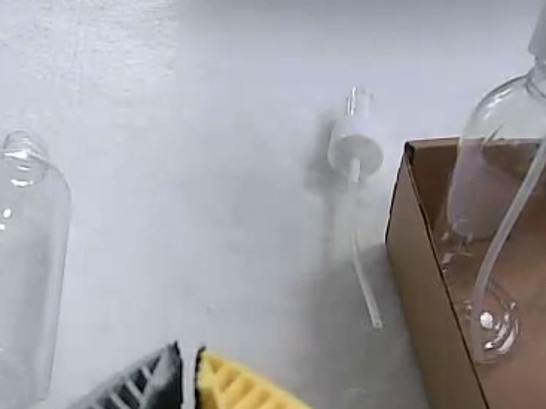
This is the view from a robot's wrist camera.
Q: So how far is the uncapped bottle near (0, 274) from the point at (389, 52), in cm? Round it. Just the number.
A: 23
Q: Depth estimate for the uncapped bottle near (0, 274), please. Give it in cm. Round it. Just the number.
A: 25
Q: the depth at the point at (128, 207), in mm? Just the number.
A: 279
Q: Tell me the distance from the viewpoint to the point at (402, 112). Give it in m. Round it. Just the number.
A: 0.33
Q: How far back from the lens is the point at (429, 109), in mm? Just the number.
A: 330
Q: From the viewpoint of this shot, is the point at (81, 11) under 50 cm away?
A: Yes.
